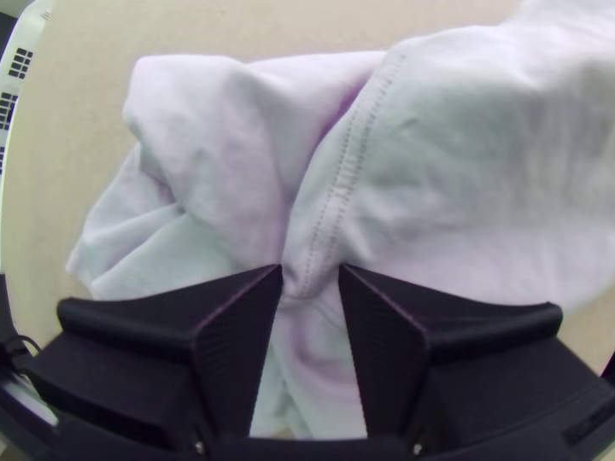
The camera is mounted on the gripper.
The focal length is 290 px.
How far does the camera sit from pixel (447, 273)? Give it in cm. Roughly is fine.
11
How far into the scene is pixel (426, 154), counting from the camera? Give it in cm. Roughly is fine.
10
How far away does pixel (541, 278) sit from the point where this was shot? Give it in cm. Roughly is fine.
11
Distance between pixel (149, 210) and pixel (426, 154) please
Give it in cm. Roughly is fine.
14
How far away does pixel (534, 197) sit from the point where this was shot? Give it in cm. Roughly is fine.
11
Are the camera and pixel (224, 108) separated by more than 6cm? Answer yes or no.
yes
